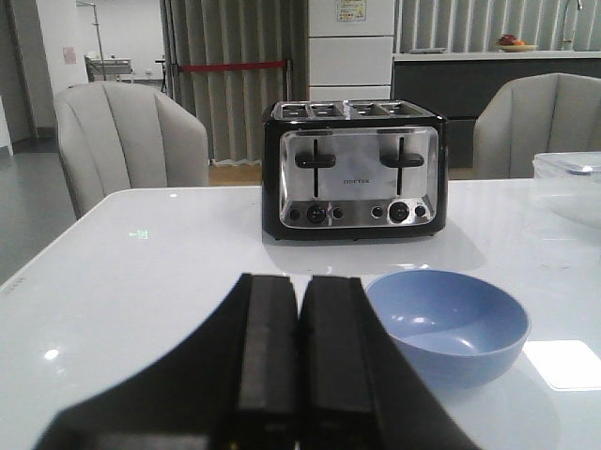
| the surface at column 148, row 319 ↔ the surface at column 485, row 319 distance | 33.0 centimeters |
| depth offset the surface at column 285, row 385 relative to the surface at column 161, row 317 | -40.3 centimeters |
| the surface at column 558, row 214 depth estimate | 74.6 centimeters |
